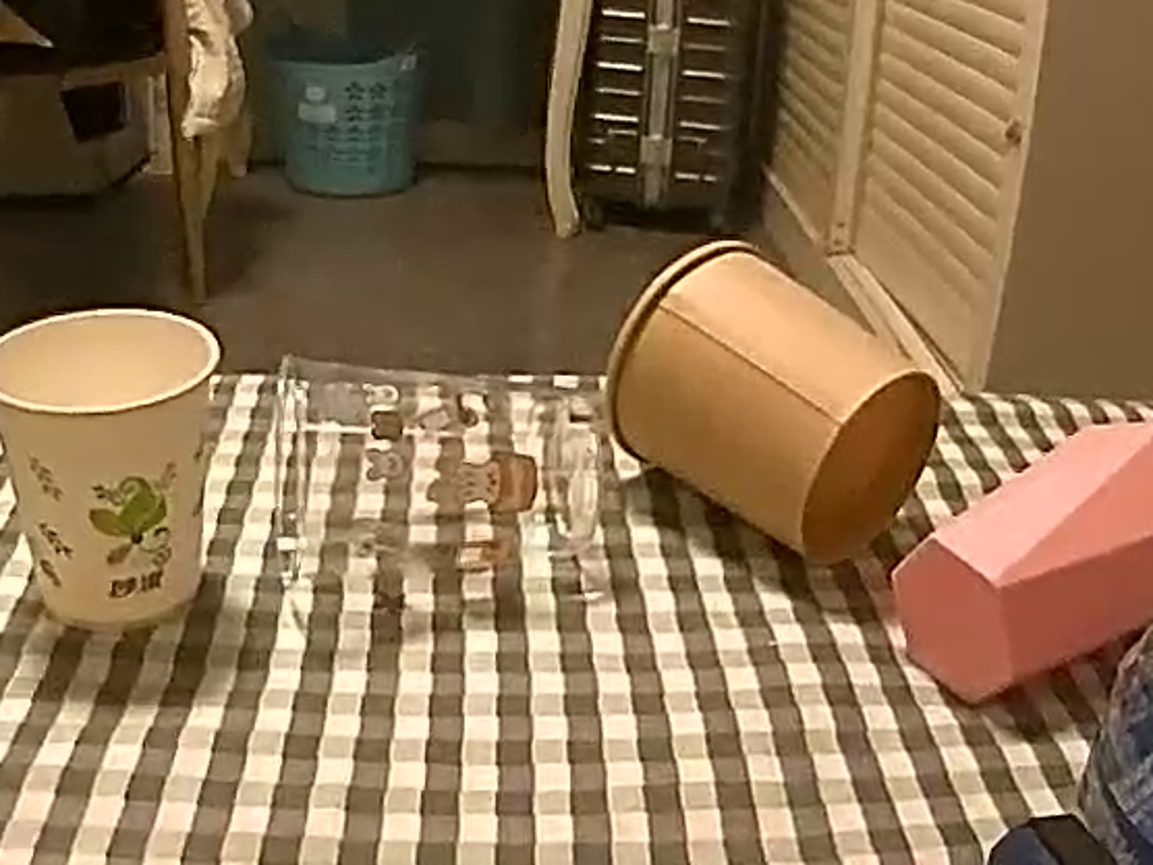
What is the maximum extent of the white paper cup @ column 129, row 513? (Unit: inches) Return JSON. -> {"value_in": 3.8}
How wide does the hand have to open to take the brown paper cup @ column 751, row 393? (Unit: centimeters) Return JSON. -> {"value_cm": 7.4}
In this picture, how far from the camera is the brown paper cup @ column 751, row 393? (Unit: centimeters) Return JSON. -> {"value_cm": 39.2}
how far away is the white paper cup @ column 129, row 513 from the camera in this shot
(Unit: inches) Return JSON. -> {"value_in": 13.8}
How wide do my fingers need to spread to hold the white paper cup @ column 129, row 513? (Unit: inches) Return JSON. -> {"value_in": 2.3}
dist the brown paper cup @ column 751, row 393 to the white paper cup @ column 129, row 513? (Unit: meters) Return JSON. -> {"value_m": 0.192}
